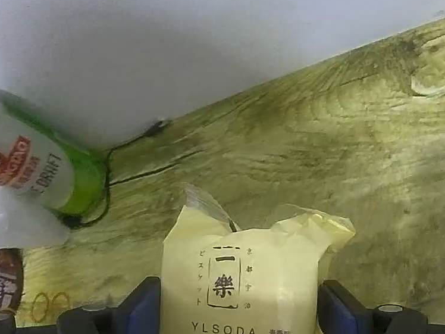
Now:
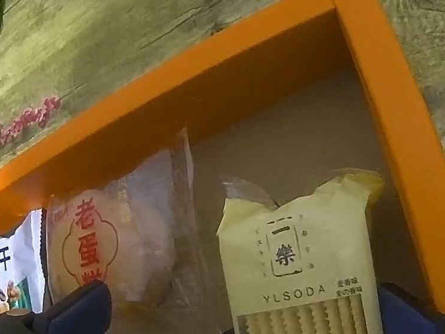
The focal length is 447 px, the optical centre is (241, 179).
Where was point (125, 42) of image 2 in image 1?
hidden
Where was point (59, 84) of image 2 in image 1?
hidden
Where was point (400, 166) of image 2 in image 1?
out of view
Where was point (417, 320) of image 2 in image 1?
on the gripper
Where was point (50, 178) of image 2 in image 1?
out of view
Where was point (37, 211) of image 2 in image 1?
out of view
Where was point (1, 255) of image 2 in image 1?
out of view
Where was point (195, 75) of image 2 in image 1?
out of view
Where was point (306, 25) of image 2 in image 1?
out of view
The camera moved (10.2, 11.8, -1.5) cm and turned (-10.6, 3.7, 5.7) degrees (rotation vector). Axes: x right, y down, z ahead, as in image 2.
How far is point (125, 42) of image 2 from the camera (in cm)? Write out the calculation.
Same point in image 1: hidden, so can't triangulate
Depth ≈ 28.1 cm
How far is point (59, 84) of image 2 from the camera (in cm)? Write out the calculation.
Same point in image 1: hidden, so can't triangulate
Depth ≈ 31.3 cm
